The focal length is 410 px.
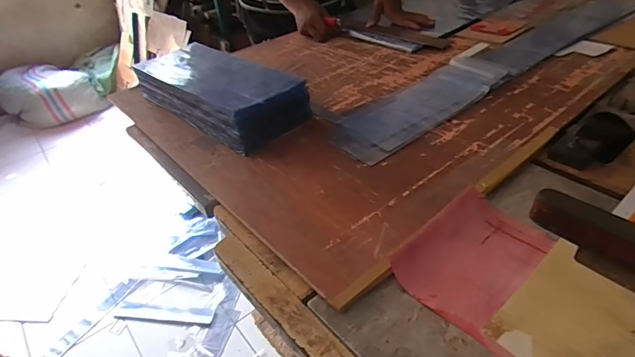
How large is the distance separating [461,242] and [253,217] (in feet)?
0.900

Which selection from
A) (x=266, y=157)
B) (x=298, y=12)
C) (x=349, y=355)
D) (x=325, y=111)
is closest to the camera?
(x=349, y=355)

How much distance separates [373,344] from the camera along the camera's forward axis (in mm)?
410

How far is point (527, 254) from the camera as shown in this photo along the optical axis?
19.07 inches

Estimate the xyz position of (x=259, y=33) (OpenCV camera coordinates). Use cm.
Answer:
(-20.8, -51.9, 146.1)

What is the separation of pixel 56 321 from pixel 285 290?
168.8 centimetres

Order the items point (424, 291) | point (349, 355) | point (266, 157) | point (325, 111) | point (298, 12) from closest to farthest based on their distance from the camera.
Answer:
point (349, 355)
point (424, 291)
point (266, 157)
point (325, 111)
point (298, 12)

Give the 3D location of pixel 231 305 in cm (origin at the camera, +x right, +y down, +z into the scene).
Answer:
(-32.6, 48.2, 155.0)

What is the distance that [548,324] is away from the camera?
0.406 meters

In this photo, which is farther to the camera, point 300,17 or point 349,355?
point 300,17

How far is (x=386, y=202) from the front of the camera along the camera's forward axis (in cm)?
56.0

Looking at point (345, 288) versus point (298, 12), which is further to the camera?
point (298, 12)

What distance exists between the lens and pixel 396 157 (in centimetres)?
63.7

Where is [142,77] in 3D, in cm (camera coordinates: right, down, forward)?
(-38.2, -22.1, 89.1)

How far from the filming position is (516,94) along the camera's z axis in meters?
0.759

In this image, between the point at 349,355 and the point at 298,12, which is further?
the point at 298,12

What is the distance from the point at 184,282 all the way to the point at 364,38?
1.164 meters

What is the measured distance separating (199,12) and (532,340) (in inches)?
105.08

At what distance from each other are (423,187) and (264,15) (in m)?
1.104

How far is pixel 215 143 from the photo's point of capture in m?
0.721

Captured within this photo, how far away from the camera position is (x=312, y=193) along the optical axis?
58.4cm

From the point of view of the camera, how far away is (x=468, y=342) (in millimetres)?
404

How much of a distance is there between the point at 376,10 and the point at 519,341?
96.2 cm
